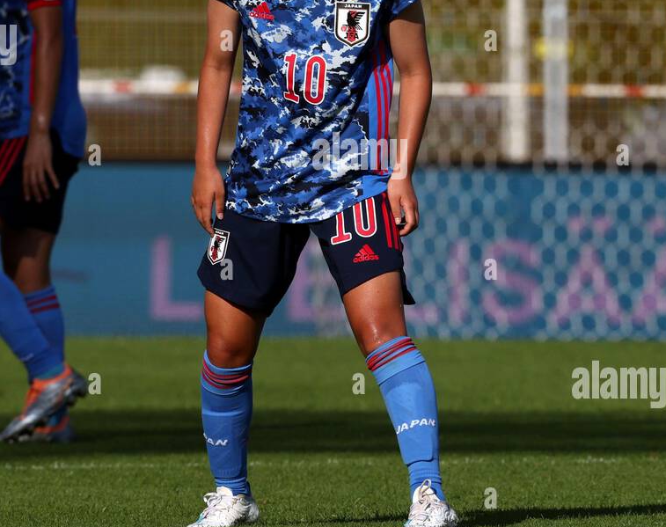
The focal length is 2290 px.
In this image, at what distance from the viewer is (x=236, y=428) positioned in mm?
6222

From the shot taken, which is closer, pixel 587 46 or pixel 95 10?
pixel 587 46

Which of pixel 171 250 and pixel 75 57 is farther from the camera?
pixel 171 250

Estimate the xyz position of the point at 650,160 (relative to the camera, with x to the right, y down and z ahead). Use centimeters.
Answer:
(213, -69, 1530)

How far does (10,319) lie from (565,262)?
667 centimetres

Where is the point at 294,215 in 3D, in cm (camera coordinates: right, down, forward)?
(-10, -13, 606)

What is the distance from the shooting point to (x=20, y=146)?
28.8 feet

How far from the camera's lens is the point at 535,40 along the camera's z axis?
630 inches

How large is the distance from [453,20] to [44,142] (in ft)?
25.3

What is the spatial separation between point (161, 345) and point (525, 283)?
252 cm

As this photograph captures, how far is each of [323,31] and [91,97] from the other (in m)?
12.1

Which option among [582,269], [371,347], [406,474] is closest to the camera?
[371,347]

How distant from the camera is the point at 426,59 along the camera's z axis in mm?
6117

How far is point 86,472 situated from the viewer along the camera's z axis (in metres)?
7.75

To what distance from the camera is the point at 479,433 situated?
9.30 meters

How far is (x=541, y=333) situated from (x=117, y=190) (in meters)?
2.95

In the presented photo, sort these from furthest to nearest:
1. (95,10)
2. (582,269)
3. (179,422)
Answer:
(95,10)
(582,269)
(179,422)

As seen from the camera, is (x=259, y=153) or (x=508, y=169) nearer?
(x=259, y=153)

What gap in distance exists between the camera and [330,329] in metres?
15.0

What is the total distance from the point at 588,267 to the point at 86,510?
8535 mm

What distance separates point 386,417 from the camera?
32.5 feet

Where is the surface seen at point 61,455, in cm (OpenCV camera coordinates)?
(-98, 69, 832)

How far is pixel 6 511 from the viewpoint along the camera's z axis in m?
6.62
